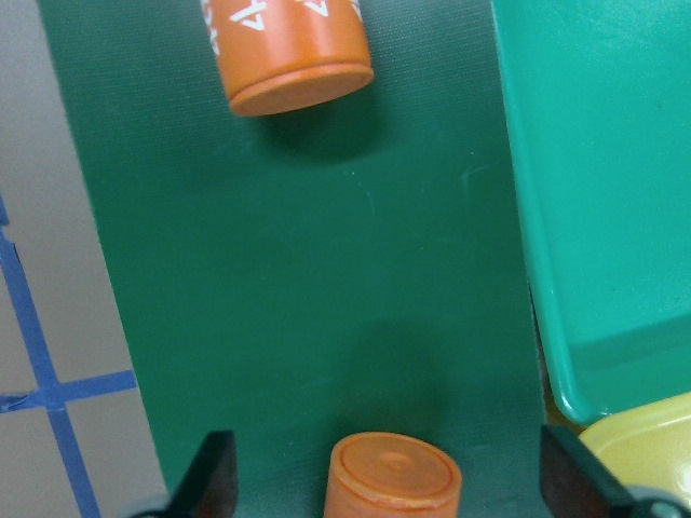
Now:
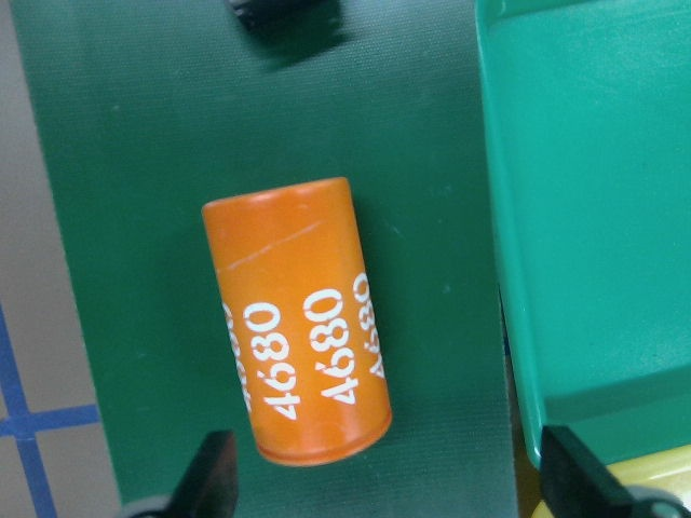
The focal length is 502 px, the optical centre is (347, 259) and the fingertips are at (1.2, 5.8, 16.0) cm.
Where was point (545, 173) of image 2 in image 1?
[558, 119]
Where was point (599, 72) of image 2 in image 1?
[608, 14]
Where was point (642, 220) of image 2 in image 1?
[660, 161]
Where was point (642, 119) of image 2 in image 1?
[653, 59]
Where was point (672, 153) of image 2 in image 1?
[685, 92]
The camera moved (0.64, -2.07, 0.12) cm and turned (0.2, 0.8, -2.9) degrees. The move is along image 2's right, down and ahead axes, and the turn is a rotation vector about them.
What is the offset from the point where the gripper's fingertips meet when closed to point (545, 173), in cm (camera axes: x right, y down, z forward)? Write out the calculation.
In image 1: (558, 119)
Lens distortion: small
Without the rotation = (558, 119) rotated by (-0.2, -0.8, 2.9) degrees = (556, 132)
Shift in y = 132 - 173 = -41 px
Pixels from centre = 132 - 259 = -127 px
Depth = (focal length × move down - pixels from centre × move ahead) / shift = (502 × (-2.07) - (-127) × 0.12) / (-41) = (-1039.14 - (-15.24)) / (-41) = -1023.9 / (-41) = 25.0 cm
Right of the camera = (x - centre x) × depth / focal length = (545 - 347) × 25.0 / 502 = 9.9 cm
Down from the camera = (y - centre y) × depth / focal length = (173 - 259) × 25.0 / 502 = -4.3 cm
Offset = (right, down, depth) - fingertips = (9.9, -4.3, 25.0) - (1.2, 5.8, 16.0) = (8.7, -10.1, 9.0) cm
Between the fingers? no
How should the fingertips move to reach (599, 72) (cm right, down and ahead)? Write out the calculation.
In image 1: (608, 14)
Lens distortion: small
Without the rotation = (608, 14) rotated by (-0.2, -0.8, 2.9) degrees = (611, 31)
Shift in y = 31 - 72 = -41 px
Pixels from centre = 31 - 259 = -228 px
Depth = (focal length × move down - pixels from centre × move ahead) / shift = (502 × (-2.07) - (-228) × 0.12) / (-41) = (-1039.14 - (-27.36)) / (-41) = -1011.78 / (-41) = 24.7 cm
Right of the camera = (x - centre x) × depth / focal length = (599 - 347) × 24.7 / 502 = 12.4 cm
Down from the camera = (y - centre y) × depth / focal length = (72 - 259) × 24.7 / 502 = -9.2 cm
Offset = (right, down, depth) - fingertips = (12.4, -9.2, 24.7) - (1.2, 5.8, 16.0) = (11.2, -15.0, 8.7) cm
Between the fingers? no
